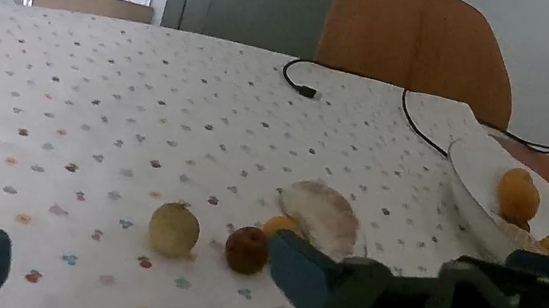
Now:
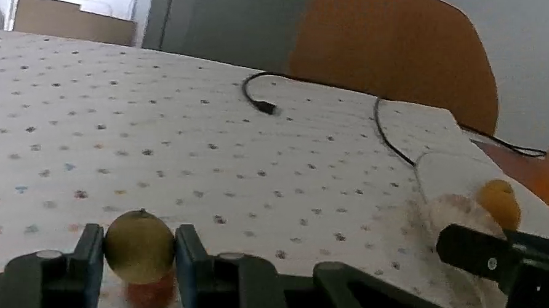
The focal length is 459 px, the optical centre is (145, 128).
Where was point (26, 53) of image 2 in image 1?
[76, 30]
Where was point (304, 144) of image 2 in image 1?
[345, 128]
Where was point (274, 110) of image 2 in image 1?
[314, 95]
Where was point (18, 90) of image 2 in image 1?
[76, 65]
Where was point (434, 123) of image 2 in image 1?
[455, 115]
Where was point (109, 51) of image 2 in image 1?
[155, 32]
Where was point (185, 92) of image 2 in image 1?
[232, 74]
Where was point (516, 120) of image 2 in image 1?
[525, 119]
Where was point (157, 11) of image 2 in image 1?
out of view
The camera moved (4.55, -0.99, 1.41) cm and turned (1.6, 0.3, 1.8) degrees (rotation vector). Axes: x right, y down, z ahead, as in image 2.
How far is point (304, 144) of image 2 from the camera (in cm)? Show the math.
Match in image 1: (345, 128)
Lens distortion: too large to triangulate
Estimated depth ≈ 39.9 cm
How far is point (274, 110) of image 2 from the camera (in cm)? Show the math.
Match in image 1: (314, 95)
Lens distortion: too large to triangulate
Estimated depth ≈ 44.4 cm
